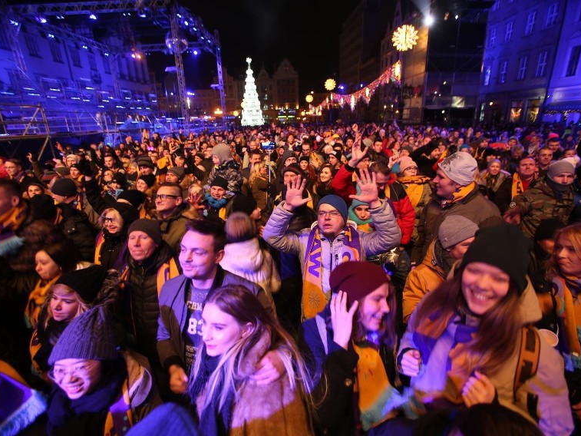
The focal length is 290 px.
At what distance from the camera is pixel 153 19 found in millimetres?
25568

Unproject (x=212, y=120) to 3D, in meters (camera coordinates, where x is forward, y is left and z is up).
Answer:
(49.45, 13.18, 16.41)

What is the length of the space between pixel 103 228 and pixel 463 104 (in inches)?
1517

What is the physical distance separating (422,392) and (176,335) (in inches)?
69.4

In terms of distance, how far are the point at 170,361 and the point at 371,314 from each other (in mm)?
1573

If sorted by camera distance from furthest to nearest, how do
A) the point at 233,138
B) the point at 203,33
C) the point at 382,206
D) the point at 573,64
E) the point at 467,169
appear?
1. the point at 203,33
2. the point at 573,64
3. the point at 233,138
4. the point at 467,169
5. the point at 382,206

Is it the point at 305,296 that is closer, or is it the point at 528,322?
the point at 528,322

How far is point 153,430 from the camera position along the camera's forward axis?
1315 mm

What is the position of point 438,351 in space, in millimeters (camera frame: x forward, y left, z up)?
(1659, -857, -769)

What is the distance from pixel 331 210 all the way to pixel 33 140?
55.3ft

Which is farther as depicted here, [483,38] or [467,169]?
[483,38]

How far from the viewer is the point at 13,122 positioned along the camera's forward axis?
1160cm

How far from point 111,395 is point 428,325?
1.93 metres

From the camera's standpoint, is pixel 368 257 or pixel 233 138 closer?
pixel 368 257

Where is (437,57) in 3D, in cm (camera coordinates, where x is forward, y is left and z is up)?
(3091, -1580, 1730)

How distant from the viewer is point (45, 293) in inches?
100

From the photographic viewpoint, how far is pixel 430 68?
3122 cm

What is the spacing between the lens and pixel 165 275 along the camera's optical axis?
259cm

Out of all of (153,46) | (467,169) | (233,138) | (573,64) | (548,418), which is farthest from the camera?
(153,46)

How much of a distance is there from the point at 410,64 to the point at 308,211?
129 feet

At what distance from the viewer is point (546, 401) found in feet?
4.60

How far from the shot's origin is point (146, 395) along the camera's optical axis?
1.83 meters

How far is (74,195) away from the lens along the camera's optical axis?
4.33m
